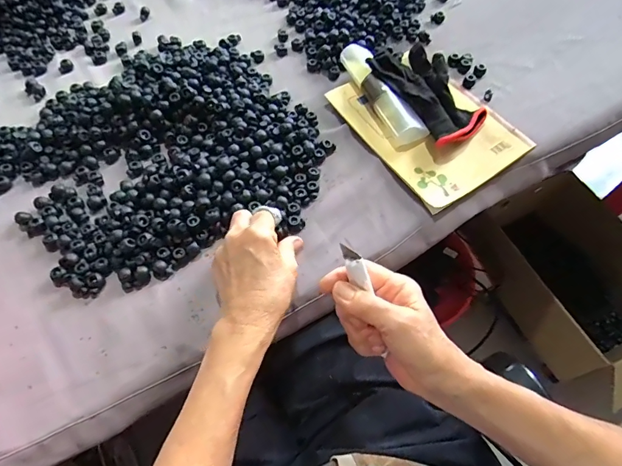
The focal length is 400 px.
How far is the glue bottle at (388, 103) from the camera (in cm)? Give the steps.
Opposite edges: (344, 47), (414, 141)
Physical size ≈ 14.1 cm
Size in pixels = √((414 - 344)² + (141 - 47)²) = 117 px
Distance from the camera = focal length · physical size / size in pixels = 400 · 14.1 / 117 = 48.2 cm
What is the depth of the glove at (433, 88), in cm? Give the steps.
Opposite edges: (386, 51), (466, 139)
Physical size ≈ 14.0 cm
Size in pixels = √((466 - 386)² + (139 - 51)²) = 119 px
Distance from the camera = focal length · physical size / size in pixels = 400 · 14.0 / 119 = 47.1 cm
